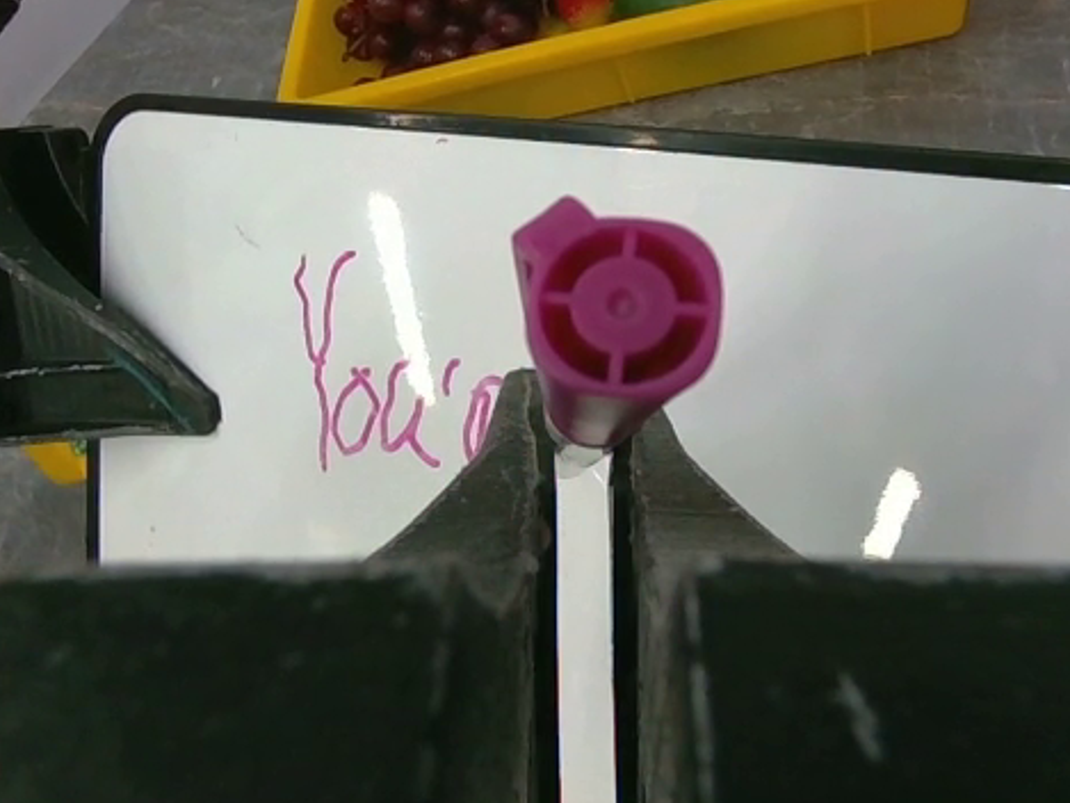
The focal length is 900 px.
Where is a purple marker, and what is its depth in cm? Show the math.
Location: (621, 293)
Edge pixels: (525, 332), (722, 304)
Apparent span = √((722 - 525)² + (332 - 304)²) = 199 px
True span ≈ 1.4 cm
Depth = focal length · true span / apparent span = 900 · 1.4 / 199 = 6.3 cm
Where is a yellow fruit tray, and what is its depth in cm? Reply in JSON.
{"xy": [799, 23], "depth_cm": 43.5}
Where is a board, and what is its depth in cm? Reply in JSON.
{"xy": [986, 357], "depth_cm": 20.0}
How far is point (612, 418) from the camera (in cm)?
7.6
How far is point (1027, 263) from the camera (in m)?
0.19
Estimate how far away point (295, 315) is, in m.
0.28
